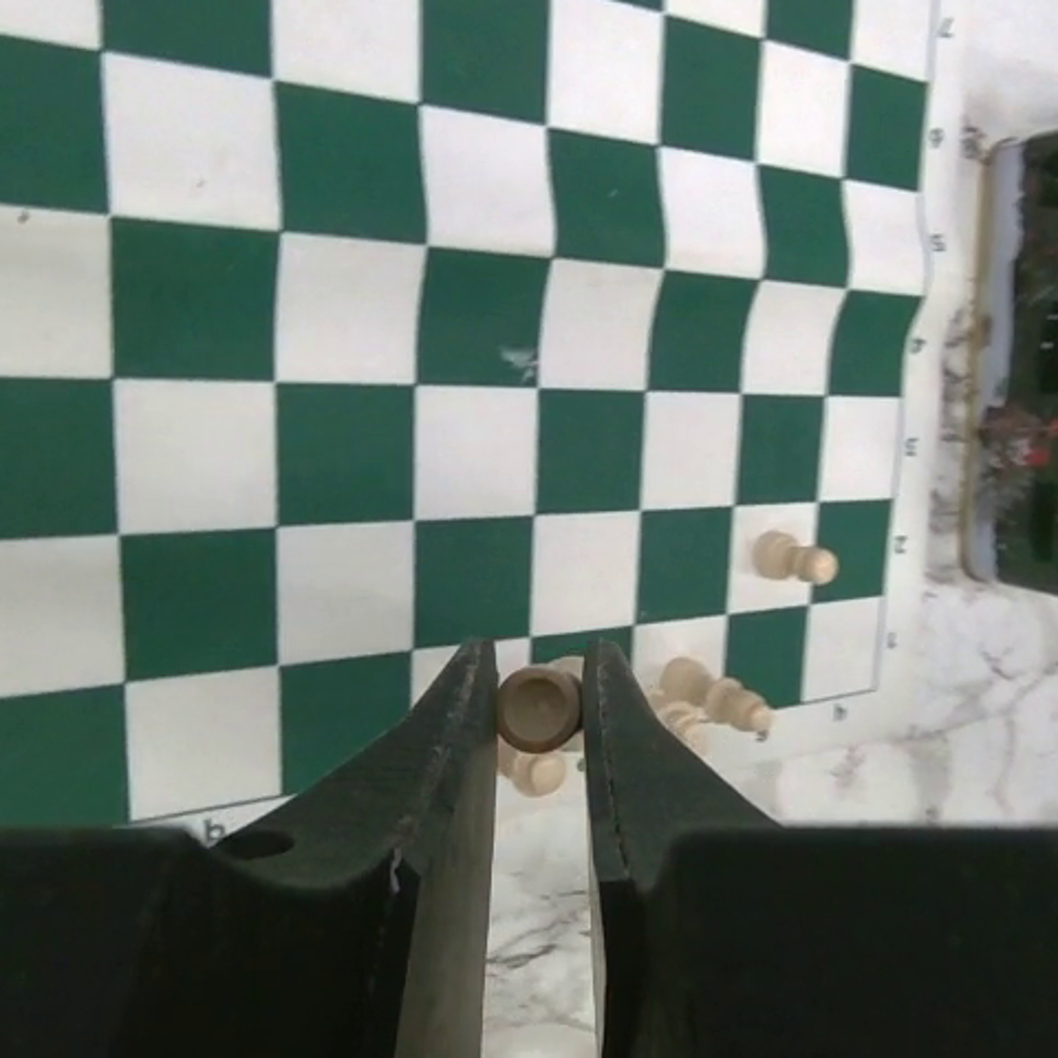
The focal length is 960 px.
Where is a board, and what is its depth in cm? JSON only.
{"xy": [369, 318], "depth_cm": 24.7}
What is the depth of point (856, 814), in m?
0.375
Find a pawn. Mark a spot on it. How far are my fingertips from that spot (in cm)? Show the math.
Where the fingertips would meet: pixel (541, 661), depth ≈ 14.9 cm
Pawn: pixel (796, 560), depth ≈ 31.2 cm
Ahead = object depth - fingertip depth = 31.2 - 14.9 = 16.3 cm
Right of the fingertips ≈ 7.5 cm
Down from the fingertips ≈ -1.2 cm
Distance = sqrt(ahead^2 + right^2 + down^2) = sqrt(16.3^2 + 7.5^2 + (-1.2)^2) = 18.0 cm
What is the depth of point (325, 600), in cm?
25.5
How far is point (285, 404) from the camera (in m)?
0.242
